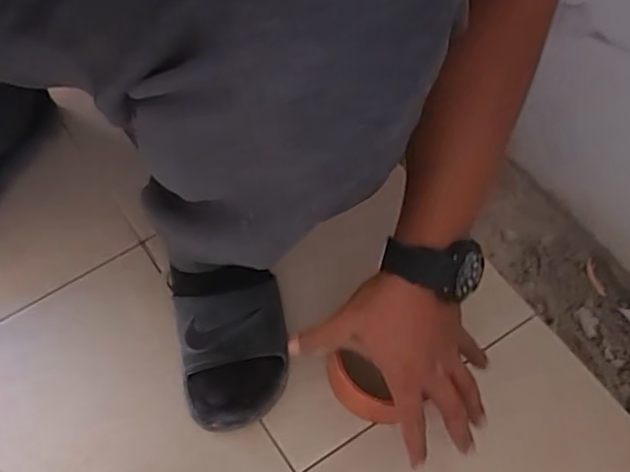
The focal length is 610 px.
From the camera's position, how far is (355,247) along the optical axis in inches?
23.79

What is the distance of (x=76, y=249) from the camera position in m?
0.652

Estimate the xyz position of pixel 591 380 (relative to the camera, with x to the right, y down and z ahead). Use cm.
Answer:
(26.4, 14.4, 60.8)

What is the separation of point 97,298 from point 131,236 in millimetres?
79

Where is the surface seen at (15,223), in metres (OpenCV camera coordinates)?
(-0.343, -0.014, 0.662)

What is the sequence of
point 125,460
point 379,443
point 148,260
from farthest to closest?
1. point 148,260
2. point 379,443
3. point 125,460

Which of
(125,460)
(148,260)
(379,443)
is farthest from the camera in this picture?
(148,260)

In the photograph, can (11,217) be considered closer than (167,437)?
No

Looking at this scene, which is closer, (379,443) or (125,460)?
(125,460)

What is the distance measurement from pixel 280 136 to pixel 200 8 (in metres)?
0.056

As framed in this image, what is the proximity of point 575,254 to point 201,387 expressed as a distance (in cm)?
43.4

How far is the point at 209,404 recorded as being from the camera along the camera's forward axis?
535 millimetres

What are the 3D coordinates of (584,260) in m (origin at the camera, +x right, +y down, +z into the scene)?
(0.287, 0.032, 0.700)

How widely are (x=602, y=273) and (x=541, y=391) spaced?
165 mm

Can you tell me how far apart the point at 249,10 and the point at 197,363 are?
393 millimetres

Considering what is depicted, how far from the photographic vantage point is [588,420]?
1.930 ft

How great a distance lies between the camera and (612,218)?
0.636 m

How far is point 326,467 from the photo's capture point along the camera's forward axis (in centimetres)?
55.1

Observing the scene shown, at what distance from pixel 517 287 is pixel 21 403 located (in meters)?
0.533

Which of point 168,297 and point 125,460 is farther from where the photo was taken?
point 168,297

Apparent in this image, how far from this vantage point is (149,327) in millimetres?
598

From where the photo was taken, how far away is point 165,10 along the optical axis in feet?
0.767

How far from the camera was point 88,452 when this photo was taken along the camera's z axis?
527 millimetres
